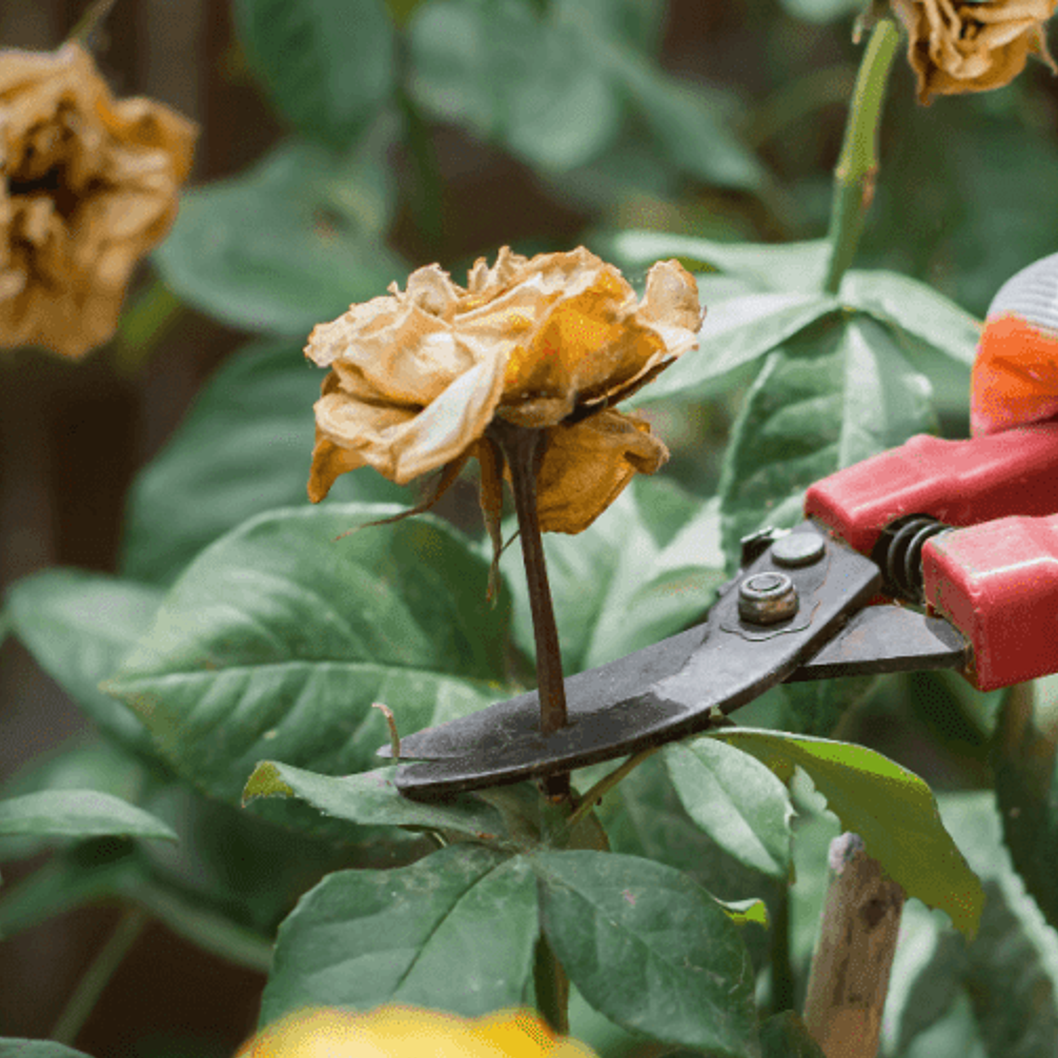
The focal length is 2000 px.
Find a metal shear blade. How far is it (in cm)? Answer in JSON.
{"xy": [688, 680], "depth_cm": 30.1}
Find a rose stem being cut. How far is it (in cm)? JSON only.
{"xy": [535, 577], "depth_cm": 28.8}
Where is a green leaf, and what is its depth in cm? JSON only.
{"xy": [316, 644], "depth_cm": 34.3}
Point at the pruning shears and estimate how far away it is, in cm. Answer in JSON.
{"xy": [918, 589], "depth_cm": 32.4}
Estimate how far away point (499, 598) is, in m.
0.366
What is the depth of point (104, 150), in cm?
41.7
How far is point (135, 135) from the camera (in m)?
0.426
